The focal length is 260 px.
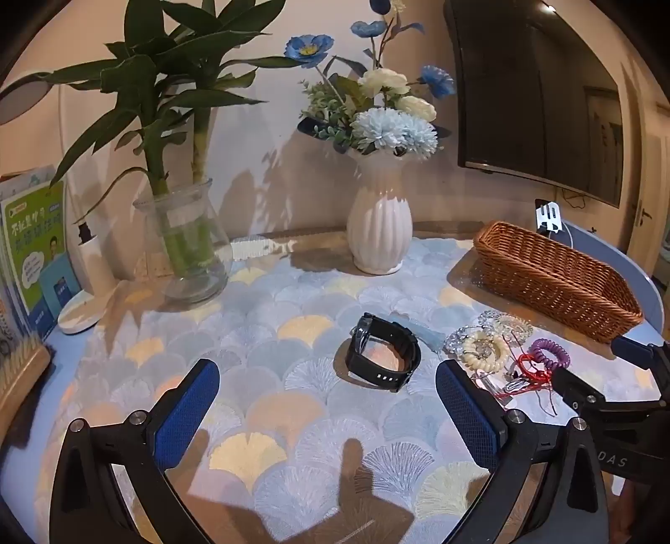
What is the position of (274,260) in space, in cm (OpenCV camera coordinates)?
(-8.7, -4.0, 40.0)

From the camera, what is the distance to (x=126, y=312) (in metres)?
0.301

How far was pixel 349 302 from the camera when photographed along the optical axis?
0.311 m

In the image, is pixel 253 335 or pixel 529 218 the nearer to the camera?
pixel 253 335

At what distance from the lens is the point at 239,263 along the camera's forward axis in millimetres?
392

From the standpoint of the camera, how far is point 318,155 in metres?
0.386

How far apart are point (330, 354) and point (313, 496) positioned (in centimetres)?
13.6

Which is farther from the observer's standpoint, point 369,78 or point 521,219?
point 521,219

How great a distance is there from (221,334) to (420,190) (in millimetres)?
422

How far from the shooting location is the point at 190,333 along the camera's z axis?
269 mm

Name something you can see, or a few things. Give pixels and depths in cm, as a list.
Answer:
- black watch (383, 352): 23.8 cm

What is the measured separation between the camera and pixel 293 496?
12.6 cm

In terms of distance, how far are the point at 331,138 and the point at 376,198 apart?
0.095 m

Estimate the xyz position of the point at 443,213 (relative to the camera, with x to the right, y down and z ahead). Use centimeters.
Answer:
(23.5, -15.0, 48.4)

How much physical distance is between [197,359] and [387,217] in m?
0.277

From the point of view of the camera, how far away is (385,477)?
0.135 meters

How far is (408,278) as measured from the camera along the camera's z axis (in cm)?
35.5

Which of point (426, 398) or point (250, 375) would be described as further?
point (250, 375)
